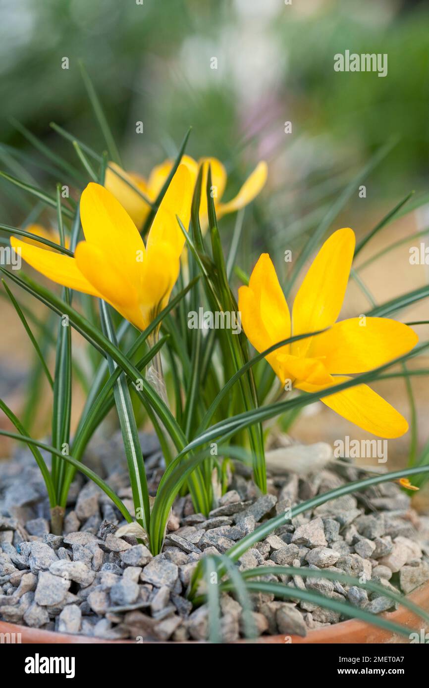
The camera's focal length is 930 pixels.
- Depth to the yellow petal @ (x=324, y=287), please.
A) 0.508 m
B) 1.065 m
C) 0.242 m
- C
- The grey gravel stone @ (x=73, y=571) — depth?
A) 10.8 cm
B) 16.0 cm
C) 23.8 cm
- C
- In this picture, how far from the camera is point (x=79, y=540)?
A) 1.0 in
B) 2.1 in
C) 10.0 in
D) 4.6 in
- C
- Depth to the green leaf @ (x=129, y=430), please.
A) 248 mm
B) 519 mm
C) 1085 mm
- A
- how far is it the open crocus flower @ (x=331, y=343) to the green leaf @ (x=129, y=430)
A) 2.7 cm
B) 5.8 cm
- B
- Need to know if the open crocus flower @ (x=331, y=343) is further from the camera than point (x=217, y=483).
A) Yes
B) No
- B
